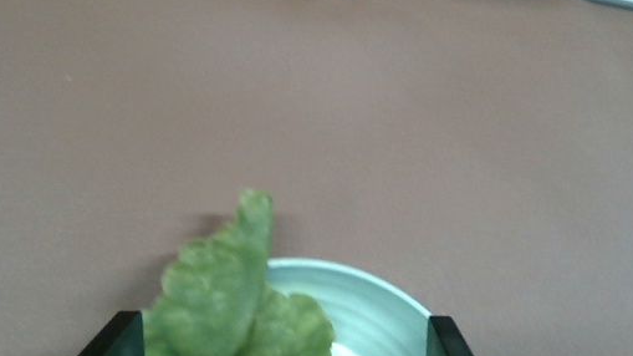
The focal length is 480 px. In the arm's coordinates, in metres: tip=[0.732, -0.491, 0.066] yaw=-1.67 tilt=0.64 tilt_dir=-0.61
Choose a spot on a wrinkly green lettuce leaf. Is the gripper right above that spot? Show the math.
Wrinkly green lettuce leaf: pixel (239, 350)
Spot straight below the gripper: (256, 349)
Error right in the image ≈ -0.009 m
Error up in the image ≈ -0.001 m
Image right, in the arm's axes = (cos(yaw), sin(yaw)) = (cos(-1.67), sin(-1.67)) = (-0.099, -0.995)
Image up, in the arm's axes = (-sin(yaw), cos(yaw)) = (0.995, -0.099)
Move = error right × image right + error up × image up = -0.009 × (-0.099, -0.995) + (-0.001) × (0.995, -0.099) = (0.000, 0.009) m
New position = tip + move = (0.732, -0.491) + (0.000, 0.009) = (0.732, -0.482) m
Distance to move = √(0.000² + 0.009²) = 0.009 m
Lined up (within 0.02 m)? 0.009 < 0.02, so yes
